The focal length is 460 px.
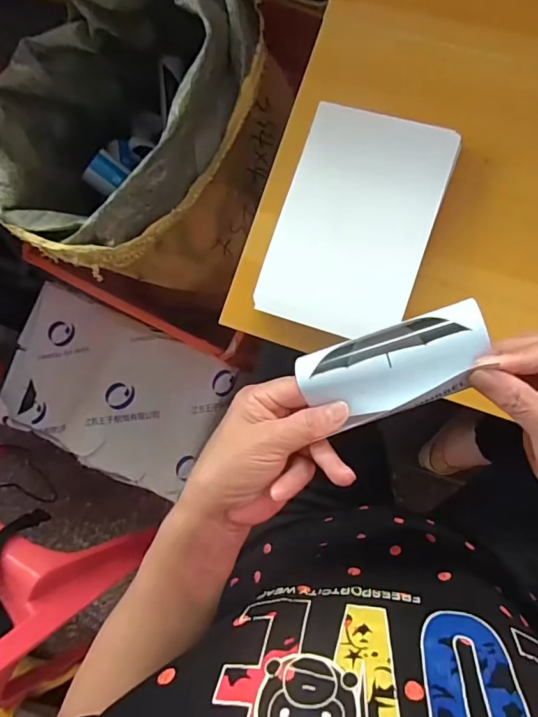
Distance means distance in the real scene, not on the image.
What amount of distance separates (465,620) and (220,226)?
525mm

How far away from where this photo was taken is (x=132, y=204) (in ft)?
1.595

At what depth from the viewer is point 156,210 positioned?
51.1 cm

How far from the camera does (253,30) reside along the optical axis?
0.502m

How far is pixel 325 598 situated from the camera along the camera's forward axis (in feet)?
0.923

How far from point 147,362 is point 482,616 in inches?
25.93

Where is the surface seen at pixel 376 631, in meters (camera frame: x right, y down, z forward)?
(0.062, 0.155, 0.252)

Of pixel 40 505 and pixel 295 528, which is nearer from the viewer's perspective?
pixel 295 528

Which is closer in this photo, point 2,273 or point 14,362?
point 14,362

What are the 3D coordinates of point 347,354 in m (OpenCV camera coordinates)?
(0.051, -0.002, 0.287)

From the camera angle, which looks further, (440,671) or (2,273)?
(2,273)

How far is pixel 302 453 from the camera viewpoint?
30.4 centimetres

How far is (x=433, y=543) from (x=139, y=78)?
733 mm

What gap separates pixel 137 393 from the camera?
0.804 metres

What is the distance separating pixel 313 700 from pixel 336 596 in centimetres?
7.3

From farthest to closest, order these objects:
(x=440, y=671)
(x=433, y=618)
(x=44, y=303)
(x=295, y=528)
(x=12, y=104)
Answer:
(x=44, y=303) > (x=12, y=104) > (x=295, y=528) > (x=433, y=618) > (x=440, y=671)

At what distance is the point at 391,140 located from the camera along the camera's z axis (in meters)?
0.387

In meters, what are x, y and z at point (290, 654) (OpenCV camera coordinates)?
(0.012, 0.157, 0.239)

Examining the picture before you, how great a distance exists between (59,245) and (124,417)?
1.194 ft

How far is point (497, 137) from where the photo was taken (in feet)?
1.403

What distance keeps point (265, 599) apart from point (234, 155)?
19.22 inches

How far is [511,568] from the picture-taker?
1.382ft

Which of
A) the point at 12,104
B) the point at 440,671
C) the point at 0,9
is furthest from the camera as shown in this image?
the point at 0,9
